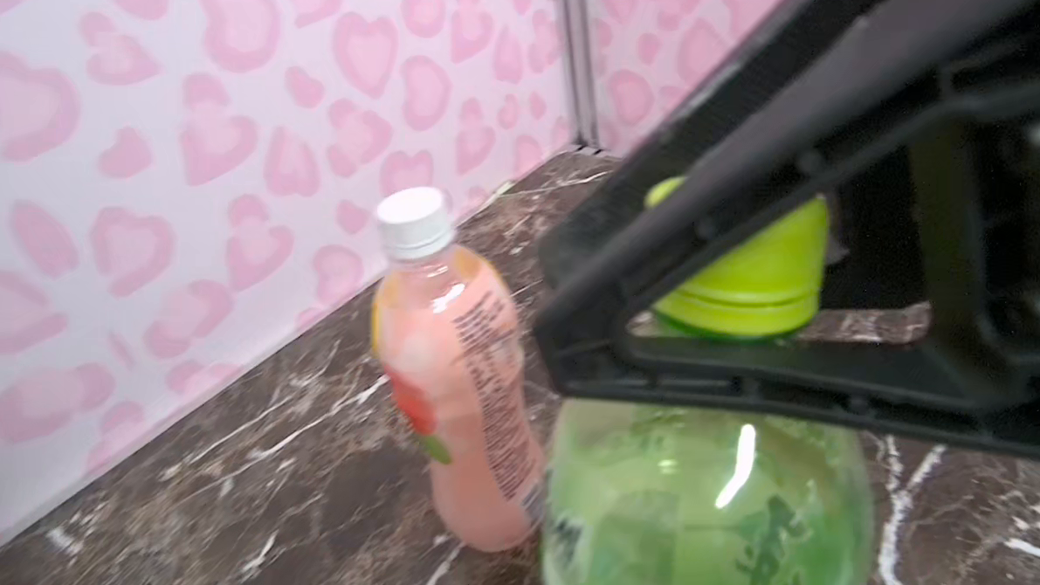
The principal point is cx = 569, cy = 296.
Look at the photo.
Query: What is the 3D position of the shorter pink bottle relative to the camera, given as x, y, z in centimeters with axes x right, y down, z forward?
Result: -4.3, 4.5, 27.5
